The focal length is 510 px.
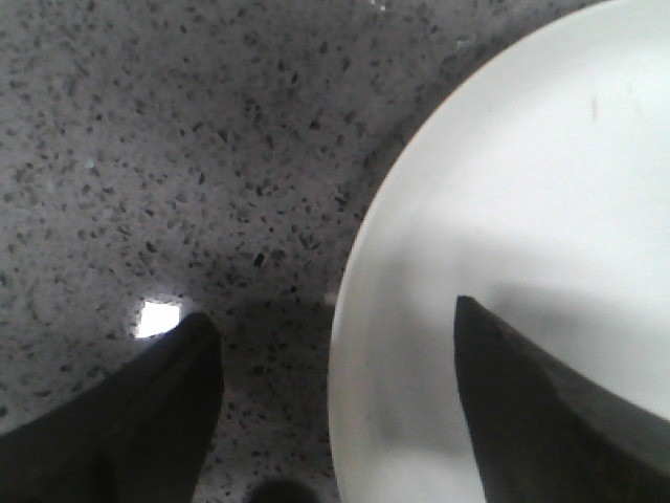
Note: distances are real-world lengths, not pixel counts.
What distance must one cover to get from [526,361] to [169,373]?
0.061 m

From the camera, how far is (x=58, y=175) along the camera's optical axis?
131 millimetres

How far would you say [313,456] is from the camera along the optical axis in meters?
0.133

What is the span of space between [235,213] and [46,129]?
0.051 meters

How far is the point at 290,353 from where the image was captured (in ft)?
0.436

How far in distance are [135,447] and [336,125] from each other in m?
0.088

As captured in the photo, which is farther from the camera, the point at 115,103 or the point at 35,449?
the point at 115,103

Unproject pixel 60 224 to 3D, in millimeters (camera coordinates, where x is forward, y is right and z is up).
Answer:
(130, -70, 1)

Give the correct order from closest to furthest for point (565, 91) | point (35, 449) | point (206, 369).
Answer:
point (35, 449) → point (206, 369) → point (565, 91)

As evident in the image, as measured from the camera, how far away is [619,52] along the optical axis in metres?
0.127

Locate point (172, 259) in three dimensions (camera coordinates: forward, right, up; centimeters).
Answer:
(13.2, -4.2, -0.8)

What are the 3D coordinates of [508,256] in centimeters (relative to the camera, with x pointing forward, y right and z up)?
(13.3, 4.5, -0.7)

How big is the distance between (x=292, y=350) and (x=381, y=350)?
0.023 meters

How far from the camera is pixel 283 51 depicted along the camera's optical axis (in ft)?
0.439

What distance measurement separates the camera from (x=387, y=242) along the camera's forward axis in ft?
0.400

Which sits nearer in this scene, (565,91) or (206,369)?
(206,369)

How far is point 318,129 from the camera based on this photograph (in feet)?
0.439

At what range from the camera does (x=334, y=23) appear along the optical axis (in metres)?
0.134

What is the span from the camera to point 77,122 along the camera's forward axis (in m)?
0.131

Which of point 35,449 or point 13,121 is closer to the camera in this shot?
point 35,449

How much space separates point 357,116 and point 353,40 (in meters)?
0.020

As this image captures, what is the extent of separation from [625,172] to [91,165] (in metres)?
0.137

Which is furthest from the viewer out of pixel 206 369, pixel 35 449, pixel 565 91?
pixel 565 91
